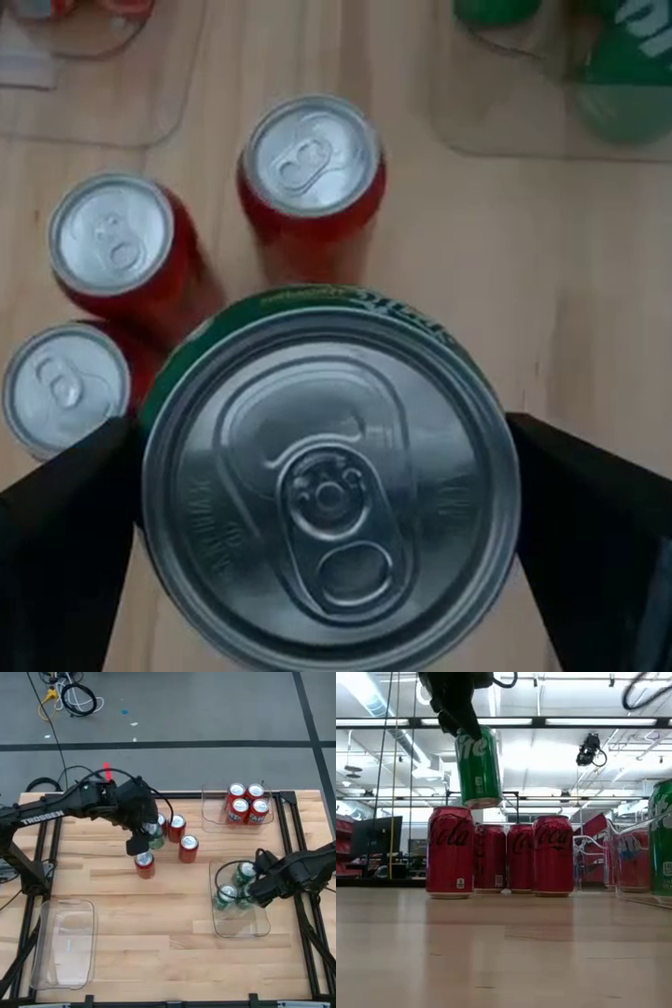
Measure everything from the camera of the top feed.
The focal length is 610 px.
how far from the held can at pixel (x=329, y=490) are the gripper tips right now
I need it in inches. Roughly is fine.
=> 1 in, roughly.
